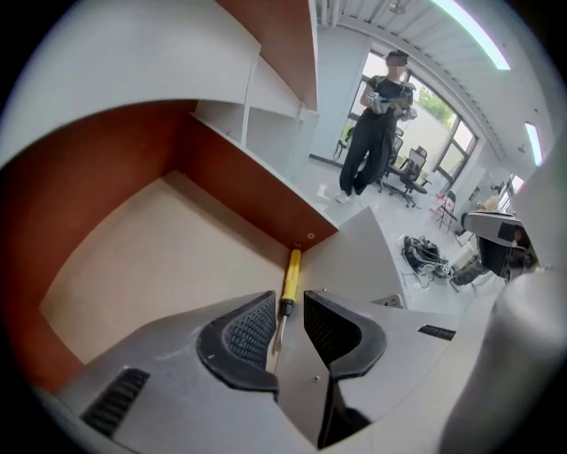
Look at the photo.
| depth at the spot at pixel (325,112) | 1.87 m |
| viewer distance to the screwdriver @ (291,276) | 0.19 m |
| farthest of the spot at pixel (237,277) and the spot at pixel (399,139) | the spot at pixel (399,139) |
| the spot at pixel (205,288) distance from lens | 0.13 m |
| the spot at pixel (368,198) z distance from camera | 1.72 m |
